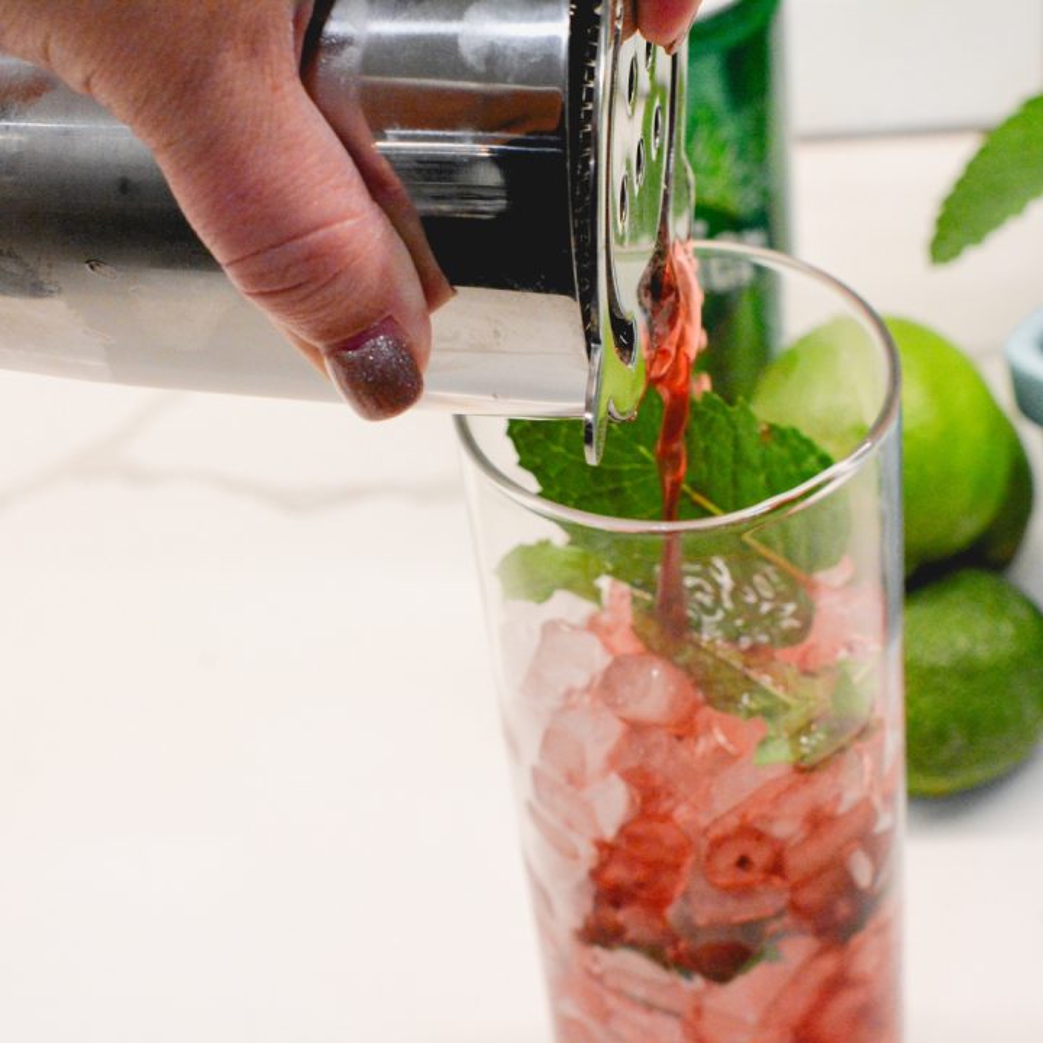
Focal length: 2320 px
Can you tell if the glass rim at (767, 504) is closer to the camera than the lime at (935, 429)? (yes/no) yes
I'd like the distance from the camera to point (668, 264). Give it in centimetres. I'd say 31 centimetres.
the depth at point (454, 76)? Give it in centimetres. Close to 27 centimetres.
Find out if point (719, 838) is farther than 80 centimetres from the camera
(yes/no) no
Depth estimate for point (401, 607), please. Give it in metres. Its depth is about 0.50 metres.
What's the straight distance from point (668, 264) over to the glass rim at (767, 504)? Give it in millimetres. It comes to 35 millimetres.
